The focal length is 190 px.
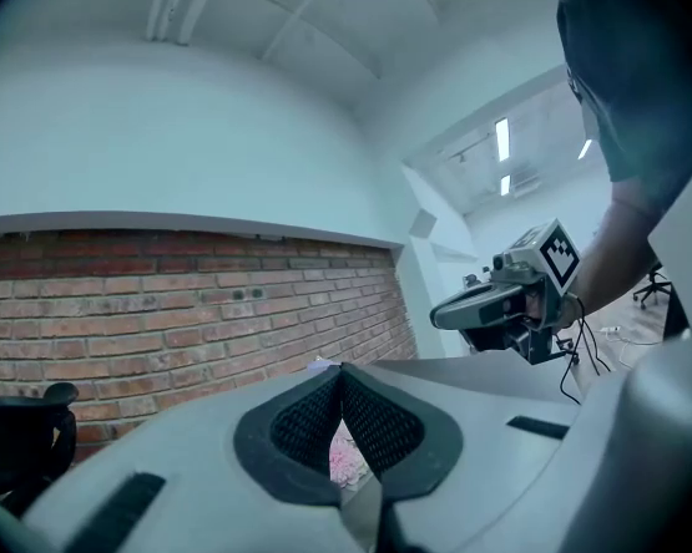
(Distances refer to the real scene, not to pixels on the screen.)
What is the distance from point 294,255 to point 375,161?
1238mm

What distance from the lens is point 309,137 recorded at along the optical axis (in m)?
0.980

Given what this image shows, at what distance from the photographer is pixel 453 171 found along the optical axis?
311.4 cm

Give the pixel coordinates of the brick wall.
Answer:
(116, 315)

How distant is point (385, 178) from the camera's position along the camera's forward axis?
141.4 centimetres

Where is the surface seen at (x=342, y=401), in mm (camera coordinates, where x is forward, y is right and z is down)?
(99, -1, 74)

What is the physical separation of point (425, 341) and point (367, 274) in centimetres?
68.6

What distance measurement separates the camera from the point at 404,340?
48.73 inches

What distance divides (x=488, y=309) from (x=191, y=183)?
77.1cm

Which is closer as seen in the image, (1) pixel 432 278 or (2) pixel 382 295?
(2) pixel 382 295

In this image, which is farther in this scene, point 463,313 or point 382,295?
point 382,295

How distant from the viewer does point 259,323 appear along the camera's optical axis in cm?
62.6

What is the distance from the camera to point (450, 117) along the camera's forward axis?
1111 mm

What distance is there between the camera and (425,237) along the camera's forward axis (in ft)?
5.130

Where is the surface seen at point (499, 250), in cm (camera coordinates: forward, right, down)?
(453.8, 433.0, -69.1)

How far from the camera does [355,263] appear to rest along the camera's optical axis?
43.84 inches

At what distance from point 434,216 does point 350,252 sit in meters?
0.856

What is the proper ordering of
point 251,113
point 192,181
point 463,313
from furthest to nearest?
point 251,113
point 192,181
point 463,313
